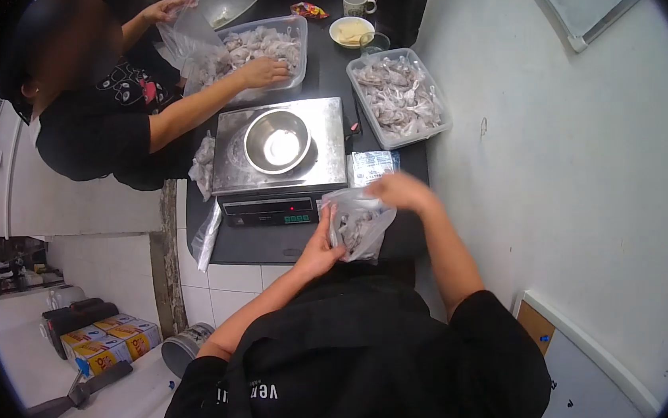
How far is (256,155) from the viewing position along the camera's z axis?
52.8 centimetres

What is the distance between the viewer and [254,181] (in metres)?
0.559

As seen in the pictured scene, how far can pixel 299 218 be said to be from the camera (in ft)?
2.049

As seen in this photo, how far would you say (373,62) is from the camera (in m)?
0.563

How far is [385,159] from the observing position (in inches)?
25.08

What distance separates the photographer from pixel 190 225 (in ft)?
2.262

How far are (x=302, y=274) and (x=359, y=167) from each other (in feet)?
1.141

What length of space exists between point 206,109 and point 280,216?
0.327 meters

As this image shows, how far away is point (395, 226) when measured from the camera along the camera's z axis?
83.4 cm

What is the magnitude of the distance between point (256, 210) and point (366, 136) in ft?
1.196

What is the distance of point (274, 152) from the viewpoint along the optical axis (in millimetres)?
558

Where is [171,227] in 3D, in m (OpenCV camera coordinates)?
(-1.140, 0.126, 1.434)

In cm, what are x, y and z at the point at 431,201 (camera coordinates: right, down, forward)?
(15.6, -1.2, 37.1)

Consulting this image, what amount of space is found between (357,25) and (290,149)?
518mm

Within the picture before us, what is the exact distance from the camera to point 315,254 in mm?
422

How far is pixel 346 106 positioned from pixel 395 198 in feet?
1.325

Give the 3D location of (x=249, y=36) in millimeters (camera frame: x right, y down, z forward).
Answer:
(-273, -546, 597)
